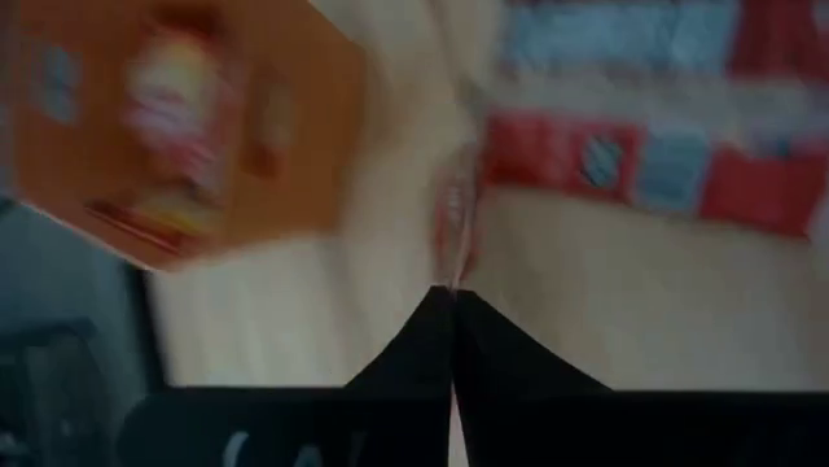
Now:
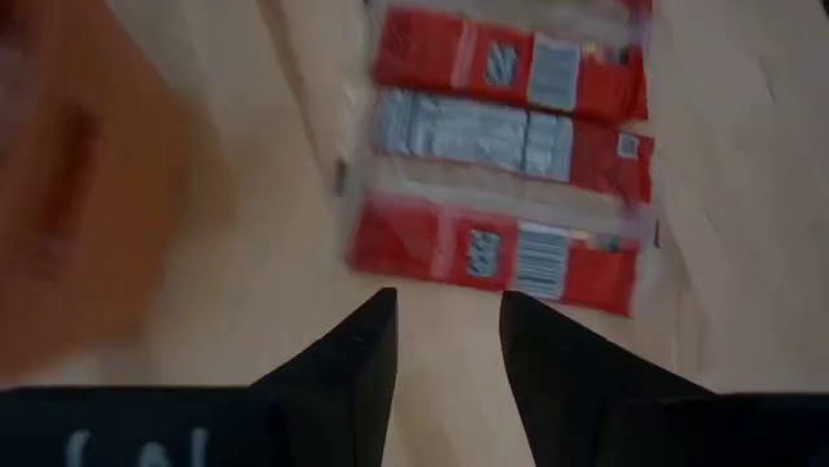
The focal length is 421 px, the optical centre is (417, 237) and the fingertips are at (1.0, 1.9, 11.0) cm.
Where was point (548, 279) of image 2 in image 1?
[679, 192]
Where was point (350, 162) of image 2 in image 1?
[480, 84]
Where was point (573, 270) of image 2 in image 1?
[714, 181]
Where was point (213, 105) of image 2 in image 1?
[380, 48]
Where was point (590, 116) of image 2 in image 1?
out of view
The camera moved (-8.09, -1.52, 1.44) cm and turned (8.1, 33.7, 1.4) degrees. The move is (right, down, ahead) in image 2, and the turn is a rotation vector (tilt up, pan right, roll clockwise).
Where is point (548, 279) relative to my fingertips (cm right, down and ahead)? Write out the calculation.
Same point in image 1: (679, 192)
Lens distortion: small
Corrected for the turn = (679, 192) rotated by (-8.1, -33.7, -1.4) degrees = (403, 253)
Disparity in x = 403 - 548 = -145 px
Pixels from centre = 403 - 417 = -14 px
Depth = (focal length * move right - pixels from centre * move ahead) / disparity = (421 * (-8.09) - (-14) * 1.44) / (-145) = (-3405.89 - (-20.16)) / (-145) = -3385.73 / (-145) = 23.3 cm
Right of the camera = (x - centre x) * depth / focal length = (548 - 417) * 23.3 / 421 = 7.3 cm
Down from the camera = (y - centre y) * depth / focal length = (279 - 237) * 23.3 / 421 = 2.3 cm
From the fingertips = (right, down, depth) - fingertips = (7.3, 2.3, 23.3) - (1.0, 1.9, 11.0) = (6.3, 0.4, 12.3) cm
Between the fingers? no
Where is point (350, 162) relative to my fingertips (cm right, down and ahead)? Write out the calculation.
Same point in image 1: (480, 84)
Lens distortion: small
Corrected for the turn = (480, 84) rotated by (-8.1, -33.7, -1.4) degrees = (218, 141)
Disparity in x = 218 - 350 = -132 px
Pixels from centre = 218 - 417 = -199 px
Depth = (focal length * move right - pixels from centre * move ahead) / disparity = (421 * (-8.09) - (-199) * 1.44) / (-132) = (-3405.89 - (-286.56)) / (-132) = -3119.33 / (-132) = 23.6 cm
Right of the camera = (x - centre x) * depth / focal length = (350 - 417) * 23.6 / 421 = -3.8 cm
Down from the camera = (y - centre y) * depth / focal length = (162 - 237) * 23.6 / 421 = -4.2 cm
From the fingertips = (right, down, depth) - fingertips = (-3.8, -4.2, 23.6) - (1.0, 1.9, 11.0) = (-4.8, -6.1, 12.6) cm
Between the fingers? no
